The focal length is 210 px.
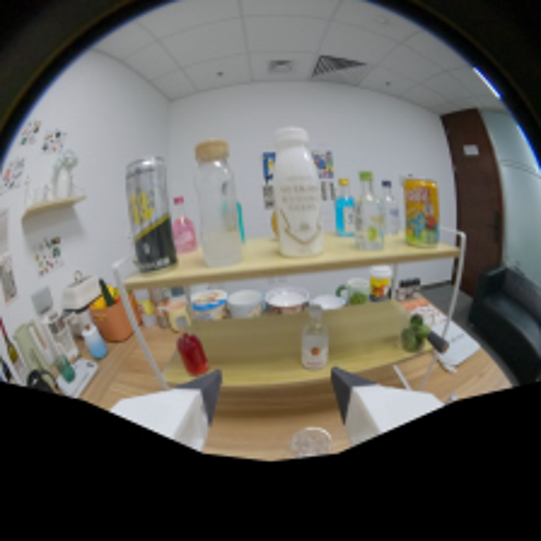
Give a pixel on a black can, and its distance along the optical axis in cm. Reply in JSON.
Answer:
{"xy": [150, 216], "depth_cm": 20.9}

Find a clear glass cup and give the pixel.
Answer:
(310,443)

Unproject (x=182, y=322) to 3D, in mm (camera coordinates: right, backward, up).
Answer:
(-123, -271, -71)

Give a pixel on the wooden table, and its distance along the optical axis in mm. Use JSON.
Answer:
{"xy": [259, 426], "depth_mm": 335}

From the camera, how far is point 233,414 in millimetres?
367

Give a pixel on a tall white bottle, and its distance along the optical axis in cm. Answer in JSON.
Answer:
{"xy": [295, 192], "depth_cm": 20.8}

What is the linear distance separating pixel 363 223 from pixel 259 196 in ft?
5.99

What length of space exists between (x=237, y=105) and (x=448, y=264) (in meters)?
3.28

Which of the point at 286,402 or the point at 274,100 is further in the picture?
the point at 274,100

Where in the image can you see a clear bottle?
[218, 204]

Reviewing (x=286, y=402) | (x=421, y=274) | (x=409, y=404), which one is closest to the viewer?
(x=409, y=404)

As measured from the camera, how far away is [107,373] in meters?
0.45

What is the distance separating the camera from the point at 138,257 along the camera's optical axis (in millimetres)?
222

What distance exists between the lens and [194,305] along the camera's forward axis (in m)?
0.65

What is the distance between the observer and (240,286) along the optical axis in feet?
7.30

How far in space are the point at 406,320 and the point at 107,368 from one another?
0.82m

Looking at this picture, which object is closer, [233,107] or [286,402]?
[286,402]

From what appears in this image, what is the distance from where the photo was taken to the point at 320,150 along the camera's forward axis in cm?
177.0

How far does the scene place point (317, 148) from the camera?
1765mm

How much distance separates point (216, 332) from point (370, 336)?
29.8 cm

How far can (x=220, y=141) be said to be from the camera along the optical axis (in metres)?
0.20

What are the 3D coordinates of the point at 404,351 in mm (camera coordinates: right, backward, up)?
(220, -277, -131)
